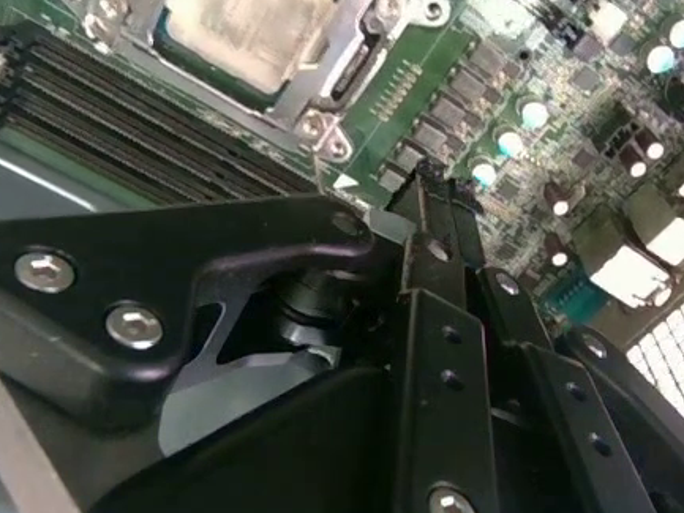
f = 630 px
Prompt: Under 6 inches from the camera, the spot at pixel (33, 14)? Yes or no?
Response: no

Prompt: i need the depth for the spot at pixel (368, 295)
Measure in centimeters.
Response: 11.1 centimeters

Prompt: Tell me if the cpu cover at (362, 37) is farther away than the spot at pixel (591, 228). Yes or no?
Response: no

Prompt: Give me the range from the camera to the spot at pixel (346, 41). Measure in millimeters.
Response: 189 millimeters

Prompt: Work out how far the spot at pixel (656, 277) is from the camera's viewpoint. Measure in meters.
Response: 0.201 meters

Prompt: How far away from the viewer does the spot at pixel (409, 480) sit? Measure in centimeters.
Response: 6.4 centimeters

